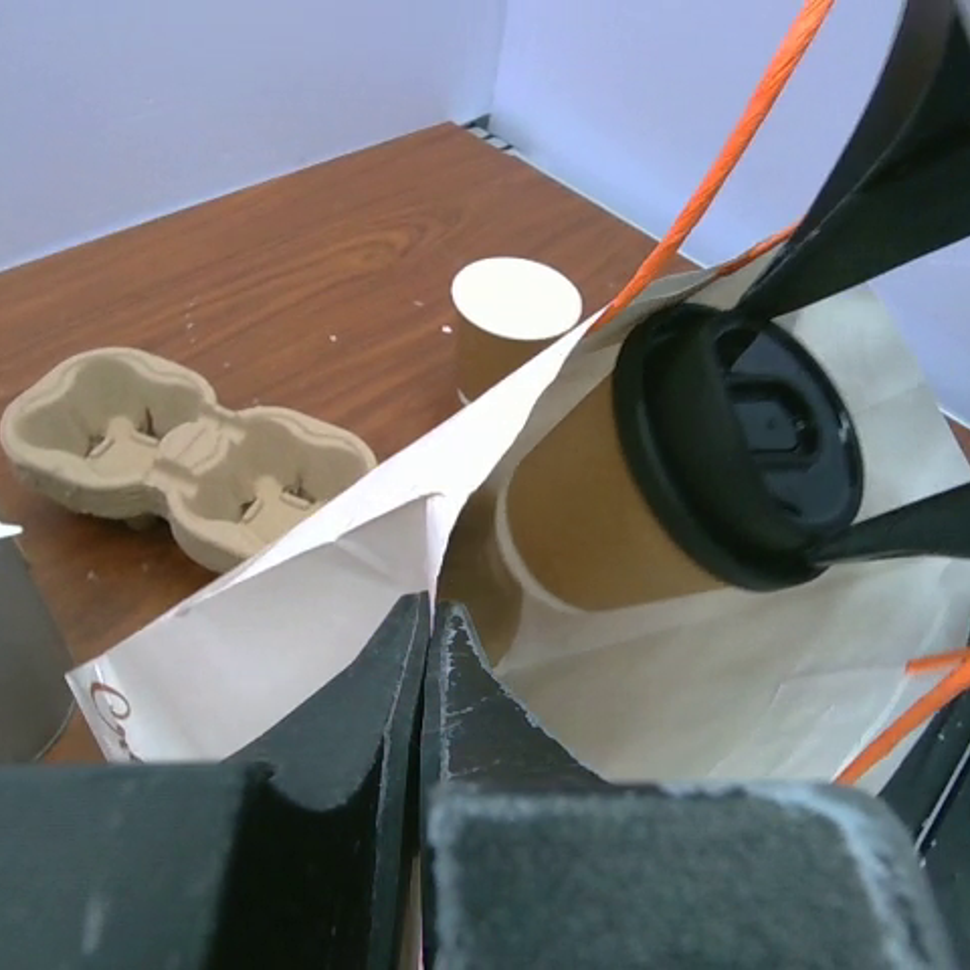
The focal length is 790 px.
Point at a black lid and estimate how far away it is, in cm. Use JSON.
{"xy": [740, 449], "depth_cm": 19.7}
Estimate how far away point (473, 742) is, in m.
0.085
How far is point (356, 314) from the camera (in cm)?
64.8
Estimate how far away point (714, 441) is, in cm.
20.0
